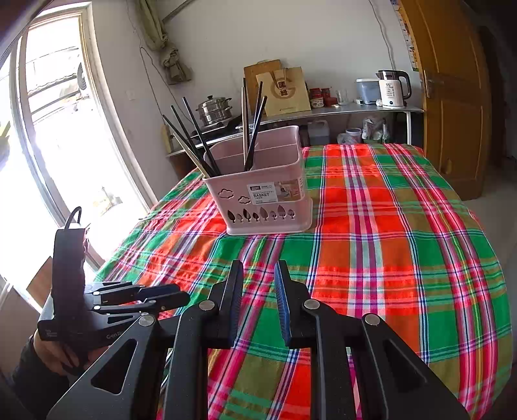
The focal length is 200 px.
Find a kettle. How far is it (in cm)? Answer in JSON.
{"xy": [390, 83], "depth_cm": 72.2}
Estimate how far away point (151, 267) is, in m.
0.323
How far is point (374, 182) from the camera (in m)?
0.342
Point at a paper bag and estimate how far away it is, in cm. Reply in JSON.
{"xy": [284, 88], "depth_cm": 109.5}
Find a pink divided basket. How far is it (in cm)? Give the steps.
Location: (268, 199)
Endpoints: (211, 194), (305, 177)
Apparent size = sqrt((305 - 211)^2 + (194 - 177)^2) = 96 px
True size ≈ 14.1 cm
Depth = focal length * true size / apparent size = 200 * 14.1 / 96 = 29.4 cm
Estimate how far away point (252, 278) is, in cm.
24.9
